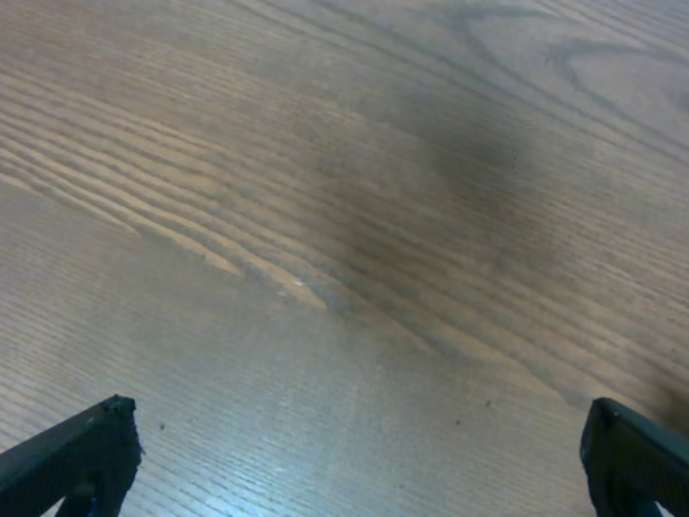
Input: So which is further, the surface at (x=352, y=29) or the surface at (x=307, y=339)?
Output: The surface at (x=352, y=29), by depth.
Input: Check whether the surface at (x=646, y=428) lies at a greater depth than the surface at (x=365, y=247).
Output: no
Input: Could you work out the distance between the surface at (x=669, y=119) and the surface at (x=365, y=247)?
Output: It's about 25.2 cm.
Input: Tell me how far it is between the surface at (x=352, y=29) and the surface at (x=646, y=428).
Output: 35.6 cm or so.
